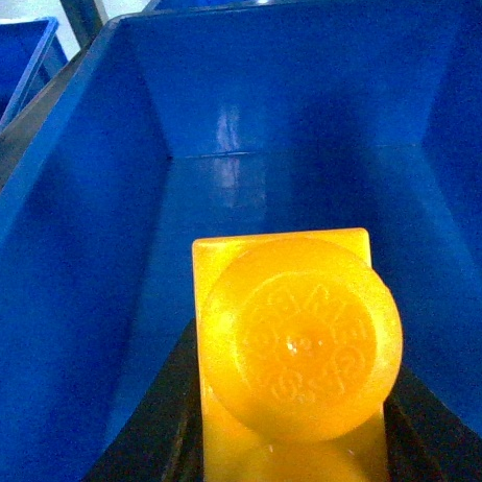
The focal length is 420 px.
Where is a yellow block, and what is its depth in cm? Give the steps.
Location: (300, 328)
Edges: (199, 364), (400, 353)
Size in pixels = √((400 − 199)² + (364 − 353)²) = 201 px
Actual size ≈ 3.2 cm
Depth = focal length × actual size ÷ size in pixels = 420 × 3.2 ÷ 201 = 6.7 cm
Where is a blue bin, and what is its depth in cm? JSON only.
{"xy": [395, 114], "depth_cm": 46.9}
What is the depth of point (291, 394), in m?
0.062
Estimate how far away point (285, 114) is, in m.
0.480
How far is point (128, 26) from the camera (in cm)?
41.8
